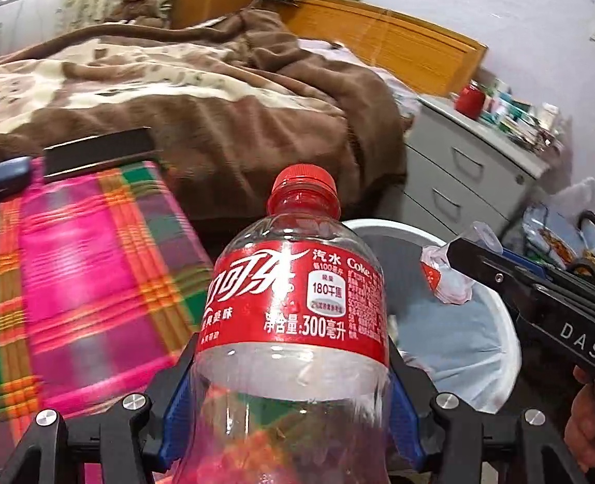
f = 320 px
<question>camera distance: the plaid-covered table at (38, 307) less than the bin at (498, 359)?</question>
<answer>yes</answer>
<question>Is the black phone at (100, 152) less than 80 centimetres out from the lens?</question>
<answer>yes</answer>
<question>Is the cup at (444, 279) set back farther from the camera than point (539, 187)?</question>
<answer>no</answer>
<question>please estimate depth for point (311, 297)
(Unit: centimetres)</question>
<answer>8.9 centimetres</answer>
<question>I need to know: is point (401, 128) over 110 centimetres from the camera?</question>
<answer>no</answer>
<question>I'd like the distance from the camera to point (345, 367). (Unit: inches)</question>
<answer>3.2 inches</answer>
